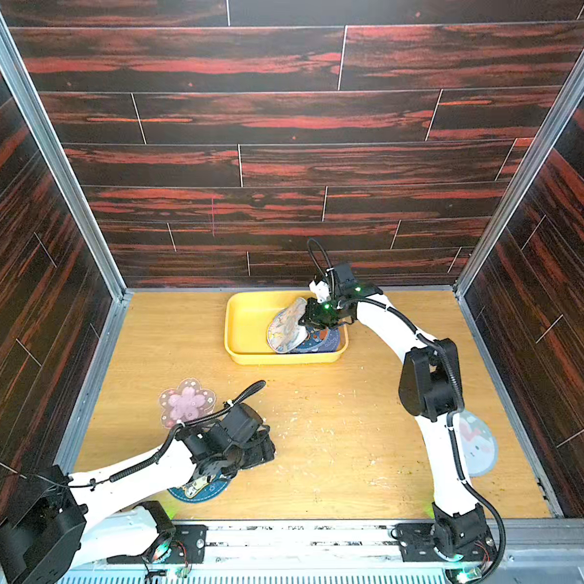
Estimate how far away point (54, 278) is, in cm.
89.3
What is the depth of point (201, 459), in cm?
57.2
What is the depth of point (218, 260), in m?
1.15
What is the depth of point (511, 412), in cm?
99.2
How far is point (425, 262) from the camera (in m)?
1.17
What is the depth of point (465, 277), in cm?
118.9
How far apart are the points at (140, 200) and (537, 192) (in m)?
1.03
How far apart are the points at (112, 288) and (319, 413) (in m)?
0.81
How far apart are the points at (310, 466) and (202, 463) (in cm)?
37.4
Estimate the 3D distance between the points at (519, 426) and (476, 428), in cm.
16.0
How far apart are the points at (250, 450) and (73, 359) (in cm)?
59.6
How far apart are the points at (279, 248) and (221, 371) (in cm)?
42.3
